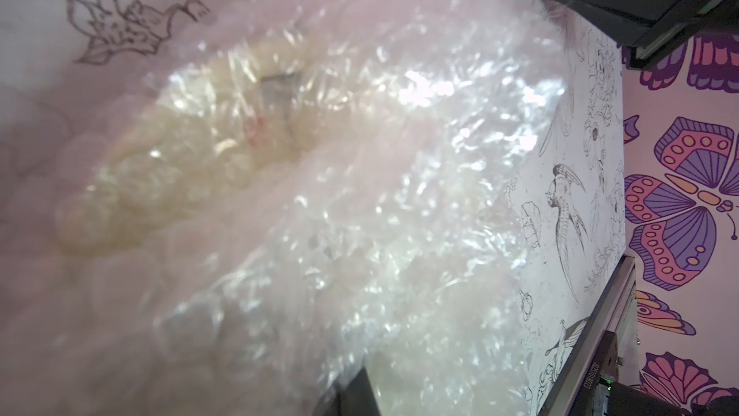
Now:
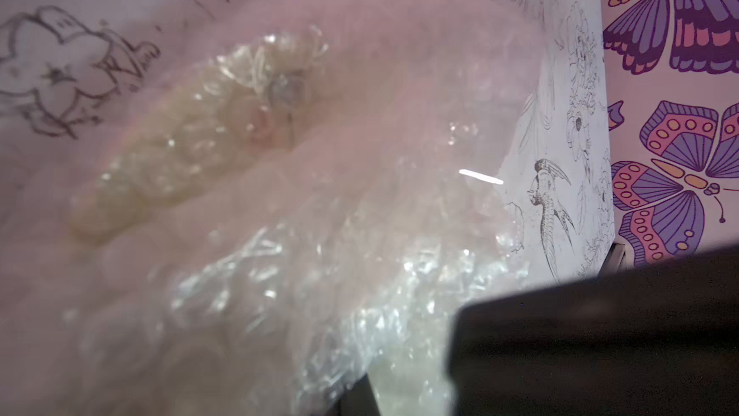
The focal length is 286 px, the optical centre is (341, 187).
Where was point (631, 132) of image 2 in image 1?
[645, 146]
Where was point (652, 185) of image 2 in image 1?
[664, 200]
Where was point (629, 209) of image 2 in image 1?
[641, 223]
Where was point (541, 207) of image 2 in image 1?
[557, 210]
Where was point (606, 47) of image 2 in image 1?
[624, 61]
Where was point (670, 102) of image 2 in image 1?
[686, 119]
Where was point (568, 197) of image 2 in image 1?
[582, 204]
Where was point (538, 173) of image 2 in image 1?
[556, 177]
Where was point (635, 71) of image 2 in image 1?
[652, 86]
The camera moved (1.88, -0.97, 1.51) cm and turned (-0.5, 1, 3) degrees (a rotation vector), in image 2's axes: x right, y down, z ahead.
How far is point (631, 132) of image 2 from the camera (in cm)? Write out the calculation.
Match in image 1: (645, 146)
Lens distortion: small
Corrected for the turn = (645, 146) rotated by (0.5, -1, -3) degrees = (632, 129)
Parallax in y = 129 − 132 = -3 px, too small to triangulate
Depth ≈ 46.4 cm
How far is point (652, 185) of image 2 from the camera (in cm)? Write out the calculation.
Match in image 1: (664, 200)
Lens distortion: small
Corrected for the turn = (664, 200) rotated by (0.5, -1, -3) degrees = (653, 181)
Parallax in y = 181 − 185 = -4 px, too small to triangulate
Depth ≈ 46.2 cm
